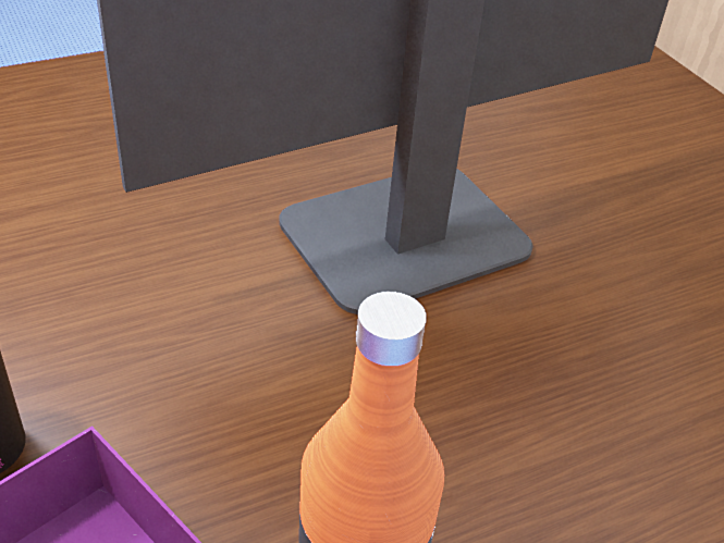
From the look of it, the bottle located at (371, 479) is 17.3 inches from the camera.
The monitor located at (357, 71) is at a depth of 29.6 inches.
Looking through the camera, pixel (53, 509) is about 25.3 inches away.
Of pixel (657, 81) and pixel (396, 492), the one farther from the camera is pixel (657, 81).
Measured in 3D, the distance from the bottle located at (371, 479) to the monitor located at (357, 71) is 16.2 inches.
Out of pixel (9, 411) and pixel (334, 478), closest to the camera is pixel (334, 478).
Pixel (477, 170) lies at roughly 40.0 inches from the camera.
Pixel (317, 523) sits 18.3 inches from the camera.
